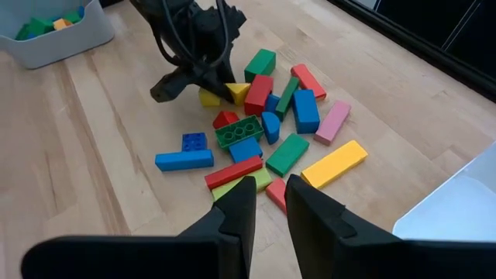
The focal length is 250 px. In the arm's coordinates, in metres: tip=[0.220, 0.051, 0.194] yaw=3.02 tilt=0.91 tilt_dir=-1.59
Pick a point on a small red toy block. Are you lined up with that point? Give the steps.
Small red toy block: pixel (226, 118)
Where the gripper would land if lowered straight down: (281, 249)
Error right in the picture ≈ -0.071 m
Error up in the picture ≈ 0.178 m
Picture right, in the arm's axes = (cos(yaw), sin(yaw)) = (cos(3.02), sin(3.02)) = (-0.993, 0.121)
Picture up, in the arm's axes = (-sin(yaw), cos(yaw)) = (-0.121, -0.993)
Move = error right × picture right + error up × picture up = -0.071 × (-0.993, 0.121) + 0.178 × (-0.121, -0.993) = (0.049, -0.185) m
New position = tip + move = (0.220, 0.051) + (0.049, -0.185) = (0.269, -0.134) m
Length of the move = √(0.049² + (-0.185)²) = 0.191 m
Lined up (within 0.02 m)? 0.191 ≥ 0.02, so no
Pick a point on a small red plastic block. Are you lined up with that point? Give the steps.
Small red plastic block: pixel (238, 170)
Where the gripper would land if lowered straight down: (281, 249)
Error right in the picture ≈ -0.050 m
Error up in the picture ≈ 0.092 m
Picture right, in the arm's axes = (cos(yaw), sin(yaw)) = (cos(3.02), sin(3.02)) = (-0.993, 0.121)
Picture up, in the arm's axes = (-sin(yaw), cos(yaw)) = (-0.121, -0.993)
Move = error right × picture right + error up × picture up = -0.050 × (-0.993, 0.121) + 0.092 × (-0.121, -0.993) = (0.039, -0.097) m
New position = tip + move = (0.220, 0.051) + (0.039, -0.097) = (0.259, -0.046) m
Length of the move = √(0.039² + (-0.097)²) = 0.105 m
Lined up (within 0.02 m)? 0.105 ≥ 0.02, so no
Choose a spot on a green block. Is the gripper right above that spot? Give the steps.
Green block: pixel (283, 159)
Where the gripper would land if lowered straight down: (281, 249)
Error right in the picture ≈ 0.009 m
Error up in the picture ≈ 0.111 m
Picture right, in the arm's axes = (cos(yaw), sin(yaw)) = (cos(3.02), sin(3.02)) = (-0.993, 0.121)
Picture up, in the arm's axes = (-sin(yaw), cos(yaw)) = (-0.121, -0.993)
Move = error right × picture right + error up × picture up = 0.009 × (-0.993, 0.121) + 0.111 × (-0.121, -0.993) = (-0.022, -0.109) m
New position = tip + move = (0.220, 0.051) + (-0.022, -0.109) = (0.198, -0.058) m
Length of the move = √((-0.022)² + (-0.109)²) = 0.111 m
Lined up (within 0.02 m)? 0.111 ≥ 0.02, so no
